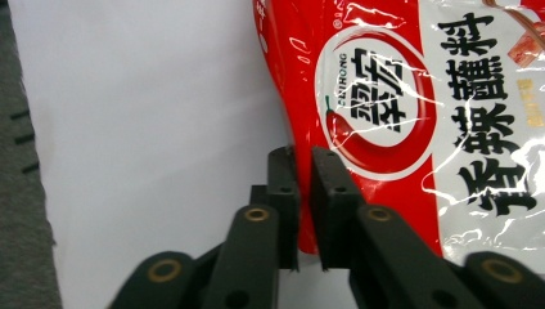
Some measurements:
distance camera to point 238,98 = 0.14 m
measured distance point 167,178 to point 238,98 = 0.05 m
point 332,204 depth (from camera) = 0.07 m
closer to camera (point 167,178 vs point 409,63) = point 167,178
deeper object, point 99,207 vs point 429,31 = point 429,31
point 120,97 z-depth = 0.13 m
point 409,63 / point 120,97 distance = 0.15 m
